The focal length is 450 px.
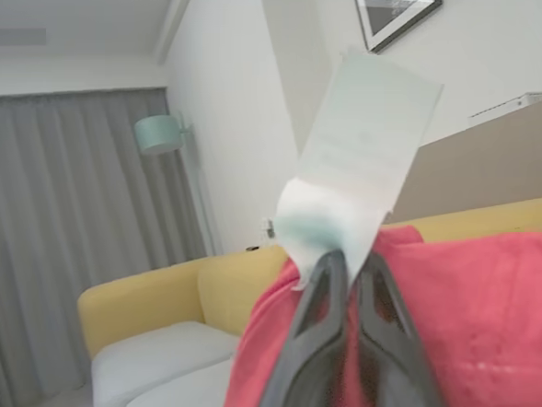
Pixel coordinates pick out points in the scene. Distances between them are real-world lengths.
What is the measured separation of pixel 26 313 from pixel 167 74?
6.451 ft

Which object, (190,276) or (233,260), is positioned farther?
(190,276)

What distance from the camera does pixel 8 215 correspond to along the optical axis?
321.5 centimetres

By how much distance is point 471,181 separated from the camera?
1.153m

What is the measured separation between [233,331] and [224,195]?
1.038 m

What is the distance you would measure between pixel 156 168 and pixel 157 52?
889 mm

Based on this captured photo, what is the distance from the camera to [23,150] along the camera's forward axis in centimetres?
333.0

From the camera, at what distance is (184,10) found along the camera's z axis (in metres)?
3.069

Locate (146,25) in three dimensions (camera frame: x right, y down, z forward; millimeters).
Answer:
(-860, -1258, 3440)

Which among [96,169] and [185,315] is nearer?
[185,315]

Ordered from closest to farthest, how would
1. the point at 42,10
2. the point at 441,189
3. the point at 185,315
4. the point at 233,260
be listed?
the point at 441,189, the point at 233,260, the point at 185,315, the point at 42,10

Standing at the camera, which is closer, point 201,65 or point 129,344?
point 129,344

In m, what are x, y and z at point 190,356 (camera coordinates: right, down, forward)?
(-0.303, 0.587, 1.757)

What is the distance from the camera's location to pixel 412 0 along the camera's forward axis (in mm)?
1545

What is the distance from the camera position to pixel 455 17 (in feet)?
4.571

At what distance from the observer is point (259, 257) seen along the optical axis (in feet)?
6.249

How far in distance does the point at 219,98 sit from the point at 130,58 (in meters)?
1.305

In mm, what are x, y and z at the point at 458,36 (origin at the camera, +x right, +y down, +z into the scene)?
(598, -537, 1389)

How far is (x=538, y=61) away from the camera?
113.9 centimetres

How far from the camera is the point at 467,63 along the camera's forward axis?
137.3 centimetres

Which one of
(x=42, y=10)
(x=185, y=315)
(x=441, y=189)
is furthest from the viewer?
(x=42, y=10)

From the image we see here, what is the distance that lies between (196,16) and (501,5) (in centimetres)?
207.2

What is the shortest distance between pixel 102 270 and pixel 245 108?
1.680 m
